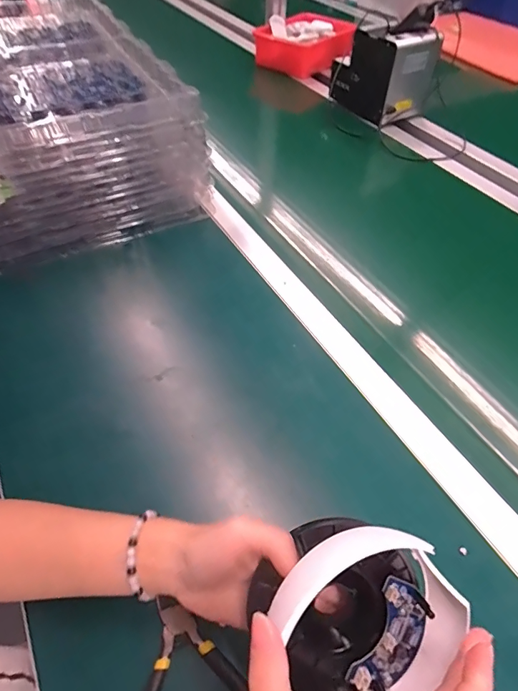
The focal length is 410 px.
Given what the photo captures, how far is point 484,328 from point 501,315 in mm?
52

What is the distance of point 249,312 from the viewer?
0.53 metres

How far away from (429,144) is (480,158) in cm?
16.5

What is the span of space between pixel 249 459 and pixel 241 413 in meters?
0.05

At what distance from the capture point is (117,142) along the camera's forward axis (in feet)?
1.66

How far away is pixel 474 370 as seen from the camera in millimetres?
1095

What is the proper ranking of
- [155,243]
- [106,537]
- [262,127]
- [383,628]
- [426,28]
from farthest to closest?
[262,127]
[426,28]
[155,243]
[106,537]
[383,628]

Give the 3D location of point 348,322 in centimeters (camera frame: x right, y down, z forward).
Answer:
(11.2, -2.9, 51.6)

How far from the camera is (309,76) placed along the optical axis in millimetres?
1109

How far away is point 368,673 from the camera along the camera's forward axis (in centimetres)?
23.5

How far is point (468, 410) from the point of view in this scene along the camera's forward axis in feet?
1.44

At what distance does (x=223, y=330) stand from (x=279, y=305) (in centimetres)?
8.8

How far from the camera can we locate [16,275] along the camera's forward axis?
540 mm

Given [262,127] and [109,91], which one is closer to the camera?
[109,91]

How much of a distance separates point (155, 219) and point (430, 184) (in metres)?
0.65

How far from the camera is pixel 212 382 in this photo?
443 mm

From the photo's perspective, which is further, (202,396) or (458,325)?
(458,325)

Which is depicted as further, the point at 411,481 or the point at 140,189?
the point at 140,189

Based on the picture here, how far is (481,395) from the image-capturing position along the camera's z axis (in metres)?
0.45

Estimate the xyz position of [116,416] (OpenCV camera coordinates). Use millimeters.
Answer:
(-141, 71, 406)

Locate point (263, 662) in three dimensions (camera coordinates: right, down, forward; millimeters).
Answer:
(2, 140, 181)

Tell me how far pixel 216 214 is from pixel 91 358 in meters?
0.32

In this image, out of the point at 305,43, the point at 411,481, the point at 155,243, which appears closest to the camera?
the point at 411,481
